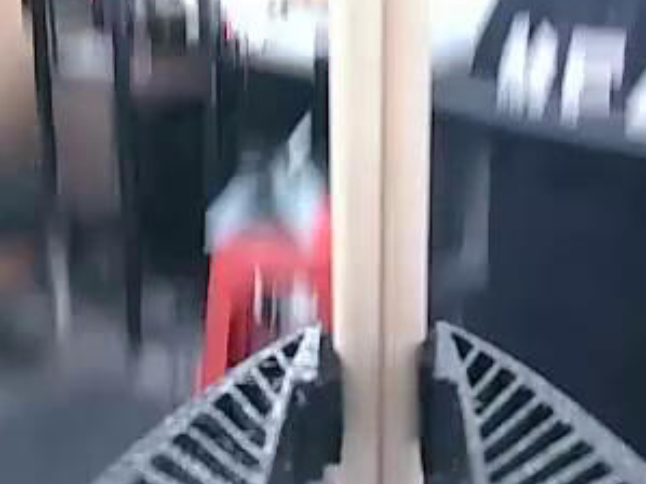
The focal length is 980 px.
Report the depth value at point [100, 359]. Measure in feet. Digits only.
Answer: 5.2
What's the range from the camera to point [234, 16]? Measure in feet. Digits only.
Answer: 5.4
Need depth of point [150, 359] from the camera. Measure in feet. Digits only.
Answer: 5.2
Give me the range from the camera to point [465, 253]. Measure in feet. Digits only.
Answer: 2.6
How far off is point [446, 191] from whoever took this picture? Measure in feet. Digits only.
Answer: 2.6
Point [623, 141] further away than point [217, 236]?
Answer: no
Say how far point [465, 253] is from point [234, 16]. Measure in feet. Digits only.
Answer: 3.2
